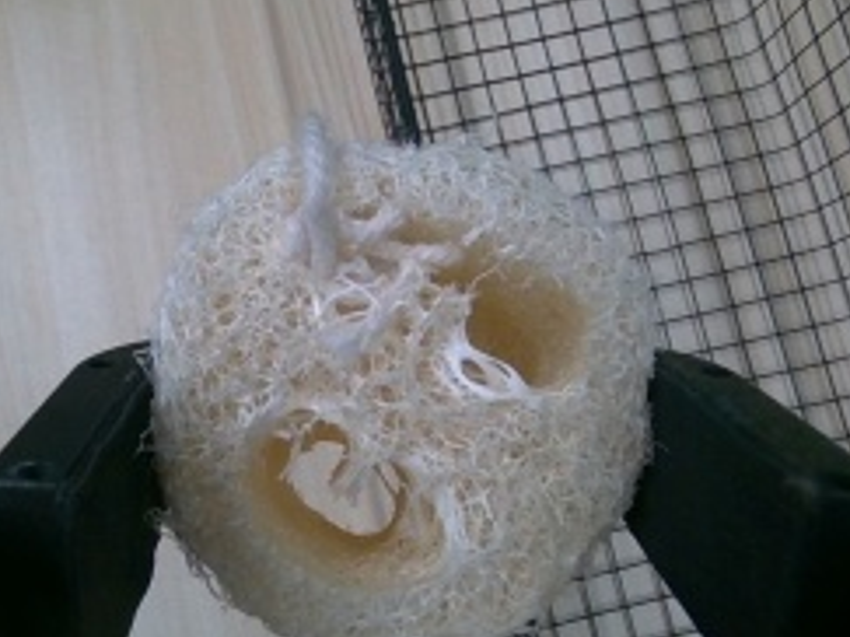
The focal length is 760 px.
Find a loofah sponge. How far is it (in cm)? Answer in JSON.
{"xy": [400, 341], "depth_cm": 7.0}
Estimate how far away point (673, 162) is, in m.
0.281
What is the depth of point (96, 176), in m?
0.293
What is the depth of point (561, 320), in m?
0.074
